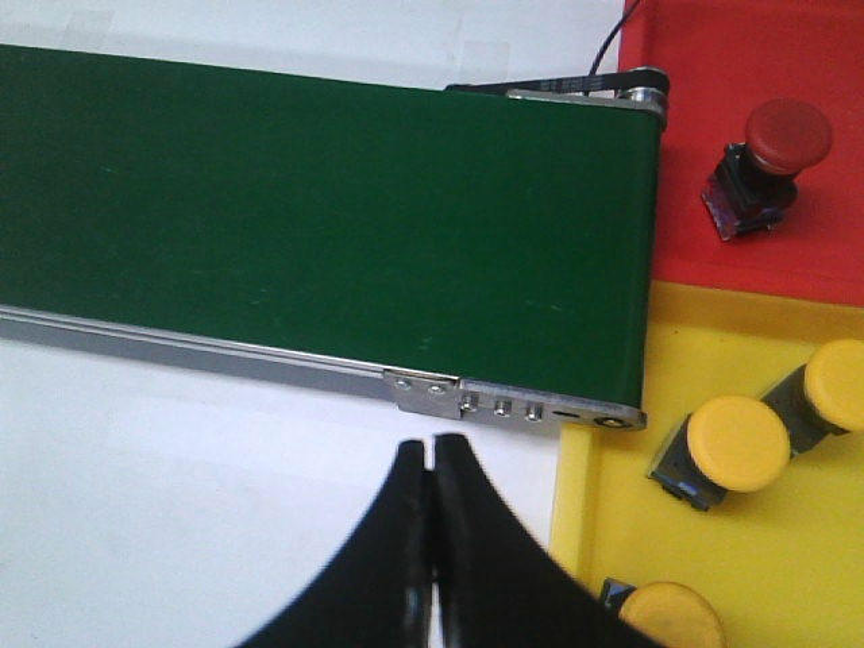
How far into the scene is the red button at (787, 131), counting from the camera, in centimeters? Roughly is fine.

The depth is 31 cm.

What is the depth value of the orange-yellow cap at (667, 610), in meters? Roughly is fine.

It's about 0.24 m away.

